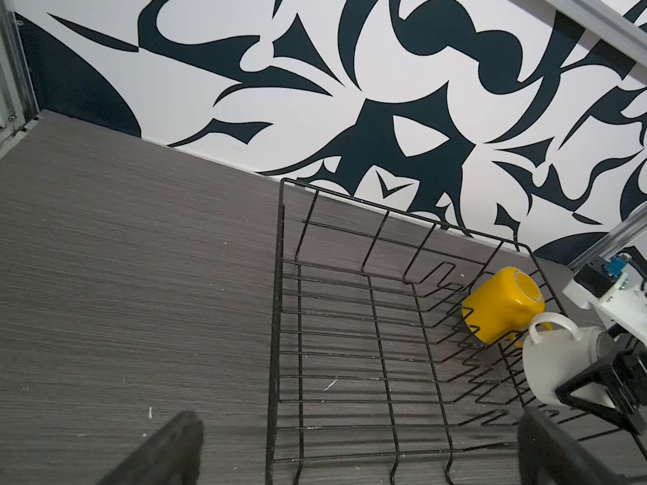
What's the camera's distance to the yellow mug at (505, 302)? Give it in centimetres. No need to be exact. 47 centimetres.
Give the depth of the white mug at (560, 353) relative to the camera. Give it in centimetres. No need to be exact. 39 centimetres.
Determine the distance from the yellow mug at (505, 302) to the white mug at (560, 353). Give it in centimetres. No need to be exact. 10 centimetres.
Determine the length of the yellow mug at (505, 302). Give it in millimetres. 114 millimetres.
